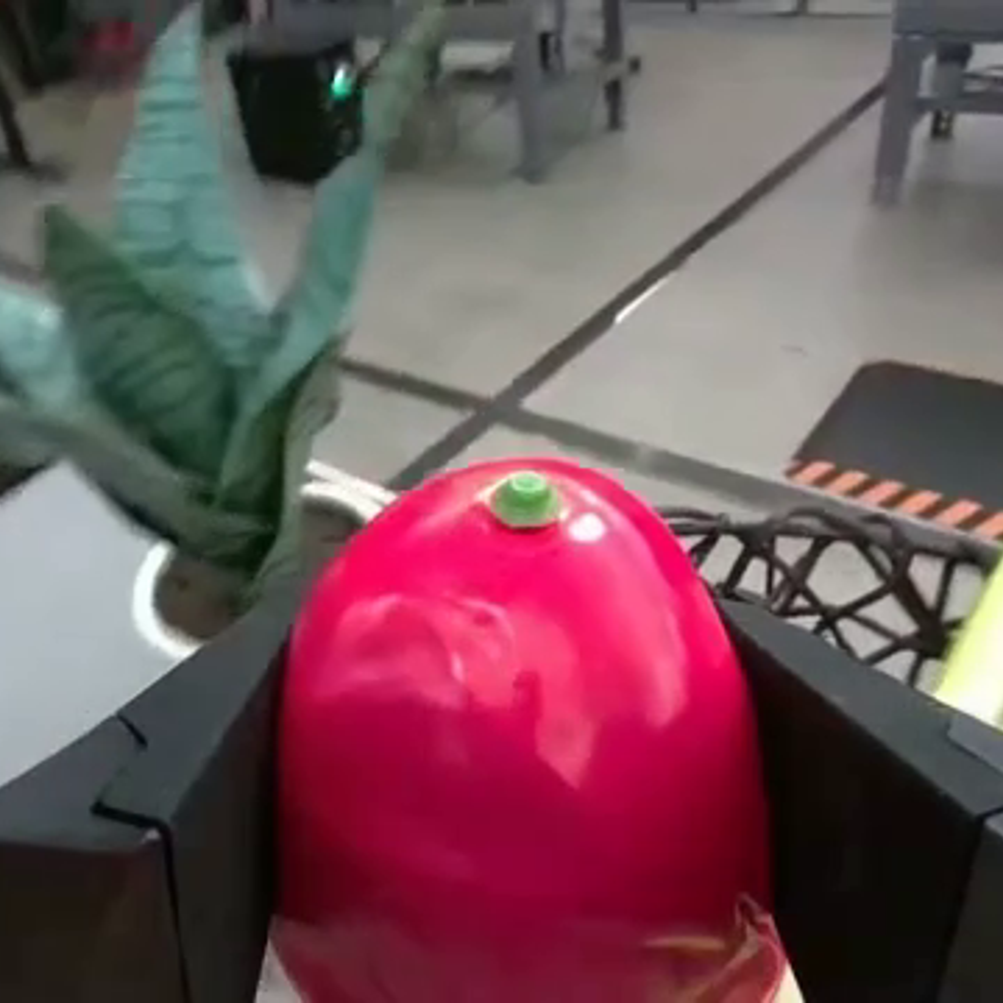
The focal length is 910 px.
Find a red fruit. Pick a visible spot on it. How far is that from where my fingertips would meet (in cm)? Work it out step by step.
Where the fingertips would meet: pixel (527, 650), depth ≈ 10.9 cm
Red fruit: pixel (522, 812), depth ≈ 7.5 cm
Ahead = object depth - fingertip depth = 7.5 - 10.9 = -3.4 cm
Right of the fingertips ≈ -0.4 cm
Down from the fingertips ≈ 0.8 cm
Straight-line distance = sqrt(ahead^2 + right^2 + down^2) = sqrt((-3.4)^2 + (-0.4)^2 + 0.8^2) = 3.5 cm
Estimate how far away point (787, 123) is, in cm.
318.0
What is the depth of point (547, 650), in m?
0.078
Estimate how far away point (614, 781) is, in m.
0.076
